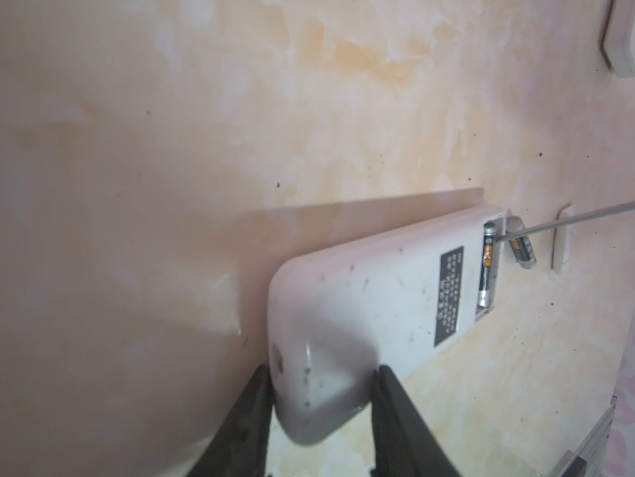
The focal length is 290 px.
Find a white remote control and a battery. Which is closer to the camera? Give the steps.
White remote control: pixel (630, 33), depth ≈ 19.9 cm
Battery: pixel (485, 295), depth ≈ 13.9 cm
Comparison: 13.9 < 19.9
Closer to the camera: battery
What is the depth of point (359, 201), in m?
0.108
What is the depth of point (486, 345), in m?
0.189
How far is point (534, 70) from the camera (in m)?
0.166
